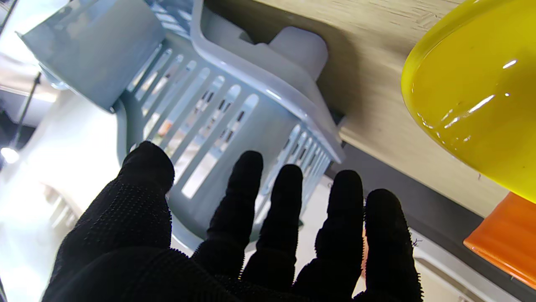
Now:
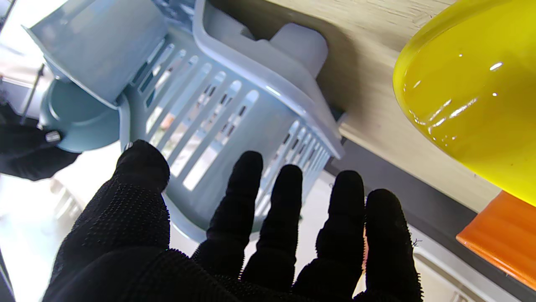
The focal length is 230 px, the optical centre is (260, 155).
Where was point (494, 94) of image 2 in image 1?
[506, 94]
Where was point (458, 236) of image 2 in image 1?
[465, 241]
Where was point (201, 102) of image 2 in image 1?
[199, 108]
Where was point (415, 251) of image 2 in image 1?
[417, 255]
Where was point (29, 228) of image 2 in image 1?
[24, 238]
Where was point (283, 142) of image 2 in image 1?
[284, 148]
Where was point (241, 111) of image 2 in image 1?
[240, 116]
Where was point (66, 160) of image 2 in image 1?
moved
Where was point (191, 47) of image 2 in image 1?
[189, 52]
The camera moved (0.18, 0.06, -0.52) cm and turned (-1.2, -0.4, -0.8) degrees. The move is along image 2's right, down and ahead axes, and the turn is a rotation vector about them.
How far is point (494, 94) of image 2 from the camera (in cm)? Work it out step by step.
In image 1: (506, 94)
Lens distortion: too large to triangulate
Depth ≈ 9.3 cm
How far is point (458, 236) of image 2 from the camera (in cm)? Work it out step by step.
In image 1: (465, 241)
Lens distortion: small
Corrected for the turn = (465, 241) rotated by (1.2, 0.4, 0.8) degrees = (465, 239)
Shift in x = 465 − 458 = 7 px, too small to triangulate
Depth ≈ 18.8 cm
